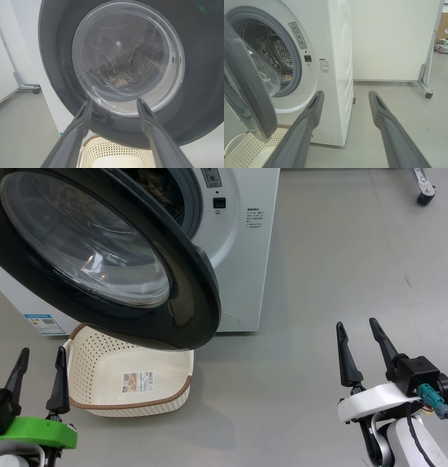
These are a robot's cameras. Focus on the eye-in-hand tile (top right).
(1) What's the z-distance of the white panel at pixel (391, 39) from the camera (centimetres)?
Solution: 92.0 centimetres.
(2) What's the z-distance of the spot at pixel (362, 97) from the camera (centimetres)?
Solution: 99.4 centimetres.
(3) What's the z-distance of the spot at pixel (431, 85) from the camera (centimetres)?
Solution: 104.5 centimetres.
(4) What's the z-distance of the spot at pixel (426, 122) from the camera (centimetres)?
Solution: 66.0 centimetres.
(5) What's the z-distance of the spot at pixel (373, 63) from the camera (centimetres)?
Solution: 103.0 centimetres.
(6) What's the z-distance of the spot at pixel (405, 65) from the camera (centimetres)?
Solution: 97.6 centimetres.
